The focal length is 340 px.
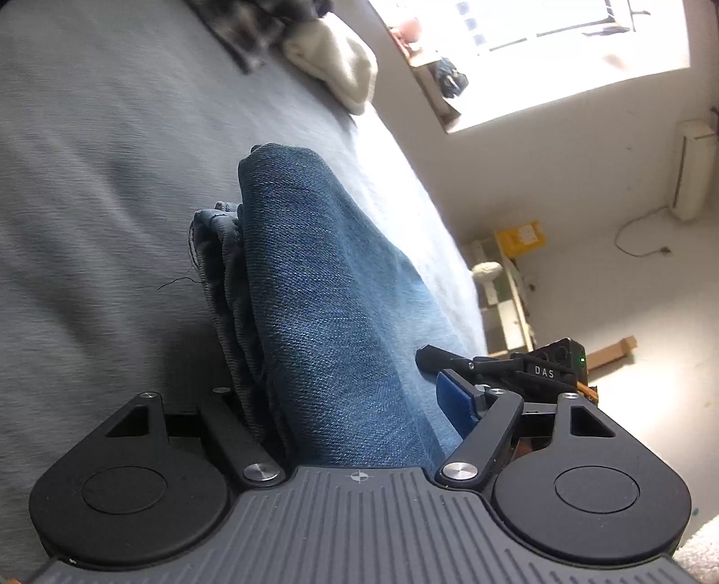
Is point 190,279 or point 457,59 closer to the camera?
point 190,279

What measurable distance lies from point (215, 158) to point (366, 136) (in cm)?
45.6

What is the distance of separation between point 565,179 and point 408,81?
43.79 inches

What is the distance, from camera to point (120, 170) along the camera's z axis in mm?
138

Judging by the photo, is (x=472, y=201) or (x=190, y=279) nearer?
(x=190, y=279)

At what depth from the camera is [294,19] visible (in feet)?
1.130

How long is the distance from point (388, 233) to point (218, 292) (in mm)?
427

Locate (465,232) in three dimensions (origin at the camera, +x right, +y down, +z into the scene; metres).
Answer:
(0.661, -0.396, 1.995)

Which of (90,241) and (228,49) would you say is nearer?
(90,241)

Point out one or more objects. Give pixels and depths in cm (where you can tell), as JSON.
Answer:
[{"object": "bright window", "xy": [561, 49]}, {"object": "cream garment", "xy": [332, 63], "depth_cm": 44.6}, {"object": "grey bed cover", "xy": [99, 188], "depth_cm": 12.5}, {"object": "low shelf", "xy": [508, 287], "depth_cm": 177.0}]

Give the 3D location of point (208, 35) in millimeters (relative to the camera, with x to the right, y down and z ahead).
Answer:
(-154, -263, 234)

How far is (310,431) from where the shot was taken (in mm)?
85

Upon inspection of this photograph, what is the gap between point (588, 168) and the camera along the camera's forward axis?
1.563 meters

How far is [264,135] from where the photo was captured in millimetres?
289

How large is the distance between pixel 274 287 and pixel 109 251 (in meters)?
0.102

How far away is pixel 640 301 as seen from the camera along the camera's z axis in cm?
162.8

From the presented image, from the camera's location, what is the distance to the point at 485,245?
6.536ft

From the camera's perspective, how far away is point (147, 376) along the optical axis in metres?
0.130
